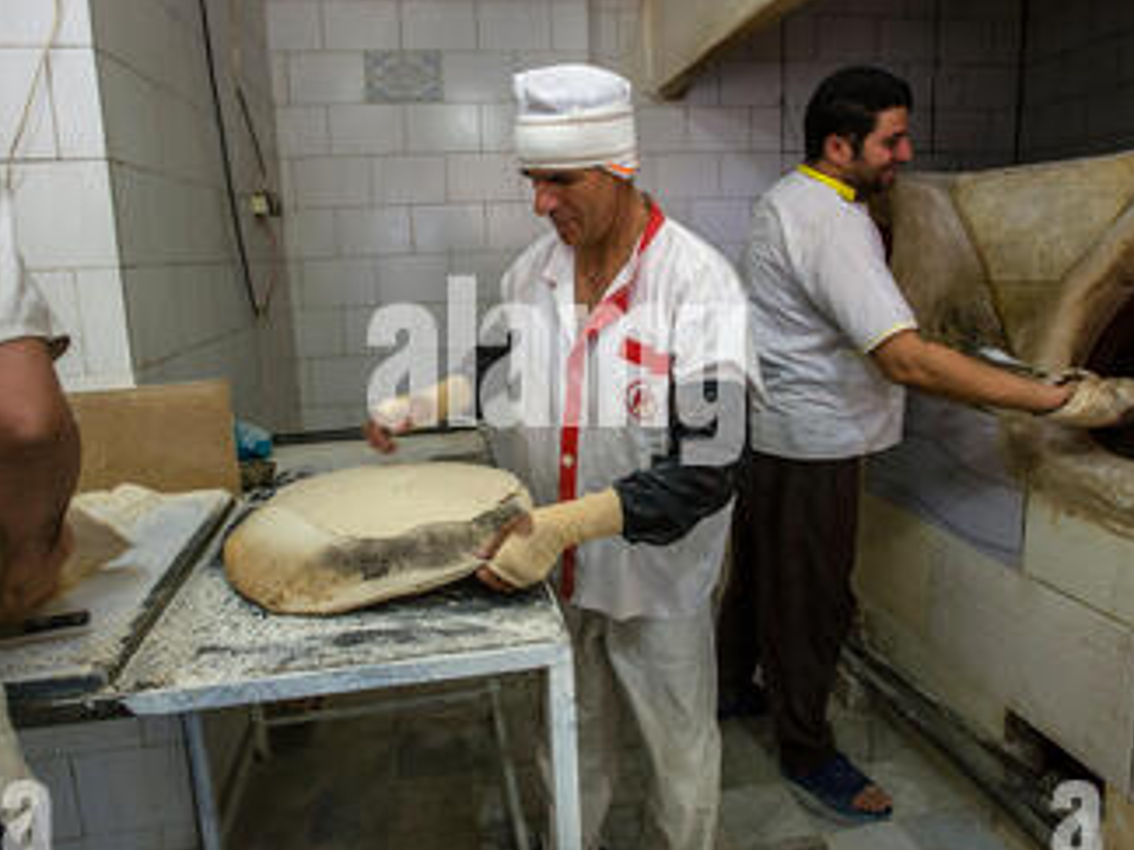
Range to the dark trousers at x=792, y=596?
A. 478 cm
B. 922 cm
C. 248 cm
C. 248 cm
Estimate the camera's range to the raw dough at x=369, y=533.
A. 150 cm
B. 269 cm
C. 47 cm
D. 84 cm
A. 150 cm
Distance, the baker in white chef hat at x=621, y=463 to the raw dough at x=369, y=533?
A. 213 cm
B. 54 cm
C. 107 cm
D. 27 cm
B. 54 cm
